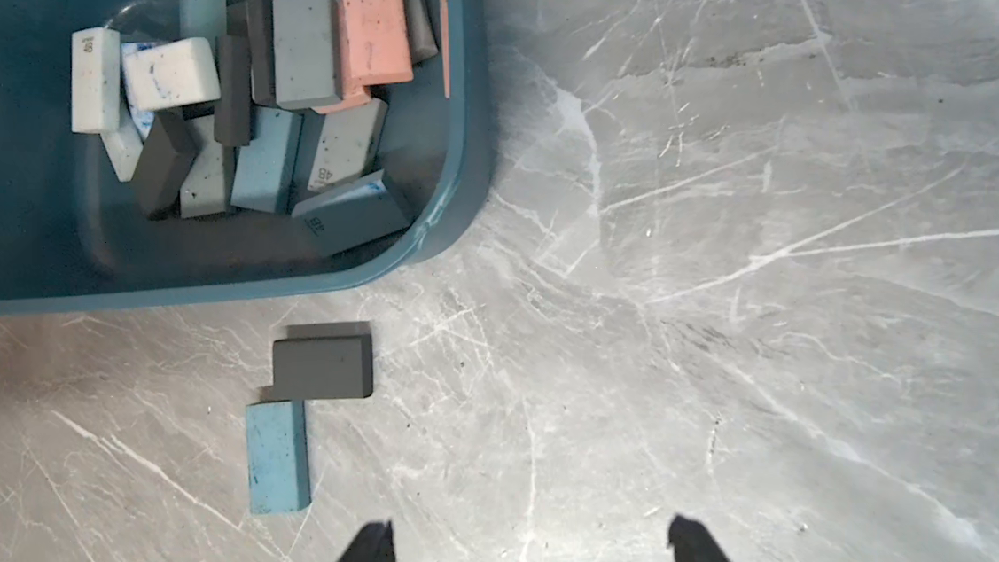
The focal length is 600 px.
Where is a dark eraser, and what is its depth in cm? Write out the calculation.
Position in the image: (171, 145)
Edge pixels: (145, 215), (182, 118)
Apparent span = sqrt((182 - 145)**2 + (215 - 118)**2) = 104 px
Physical span ~ 4.9 cm
Depth = focal length * physical span / apparent span = 600 * 4.9 / 104 = 28.3 cm
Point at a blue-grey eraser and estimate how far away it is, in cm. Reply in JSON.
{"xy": [348, 215], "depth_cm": 25.2}
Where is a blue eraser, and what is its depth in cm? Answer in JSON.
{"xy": [277, 448], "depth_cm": 26.1}
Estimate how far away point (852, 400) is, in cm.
21.6
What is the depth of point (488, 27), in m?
0.267
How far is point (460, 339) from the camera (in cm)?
25.6
